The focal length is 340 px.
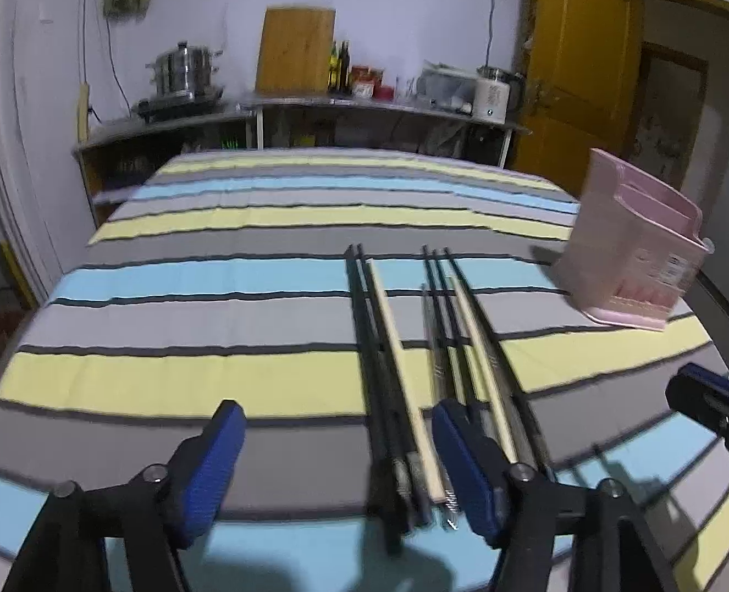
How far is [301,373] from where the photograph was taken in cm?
19.1

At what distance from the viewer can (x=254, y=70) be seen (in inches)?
49.35

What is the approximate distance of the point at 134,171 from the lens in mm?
1080

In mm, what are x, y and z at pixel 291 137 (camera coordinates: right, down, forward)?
(-320, -724, 1390)

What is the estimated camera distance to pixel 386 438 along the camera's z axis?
0.537 feet

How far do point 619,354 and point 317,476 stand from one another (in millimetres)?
264

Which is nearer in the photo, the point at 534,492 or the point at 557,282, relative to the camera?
the point at 534,492

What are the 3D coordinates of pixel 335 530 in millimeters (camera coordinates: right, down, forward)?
(-11, 104, 123)

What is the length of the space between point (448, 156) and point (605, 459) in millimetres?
1669

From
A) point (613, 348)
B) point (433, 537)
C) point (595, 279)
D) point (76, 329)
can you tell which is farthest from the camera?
point (595, 279)

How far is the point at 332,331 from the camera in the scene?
0.219m

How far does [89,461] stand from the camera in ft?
0.391

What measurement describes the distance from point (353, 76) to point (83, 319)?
1546 millimetres

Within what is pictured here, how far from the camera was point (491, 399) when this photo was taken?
0.187 metres

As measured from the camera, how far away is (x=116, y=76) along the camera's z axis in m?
1.001

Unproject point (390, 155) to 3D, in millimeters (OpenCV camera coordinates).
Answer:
(48, -248, 560)

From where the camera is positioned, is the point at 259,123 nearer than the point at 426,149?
Yes

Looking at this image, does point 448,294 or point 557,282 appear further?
point 557,282

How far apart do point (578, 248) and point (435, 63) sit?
1576mm

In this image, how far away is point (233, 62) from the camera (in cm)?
120.6

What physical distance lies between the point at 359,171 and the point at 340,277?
269mm

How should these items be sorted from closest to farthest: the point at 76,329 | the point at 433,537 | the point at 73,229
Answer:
the point at 433,537
the point at 76,329
the point at 73,229

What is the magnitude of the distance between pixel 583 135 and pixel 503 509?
1961 millimetres
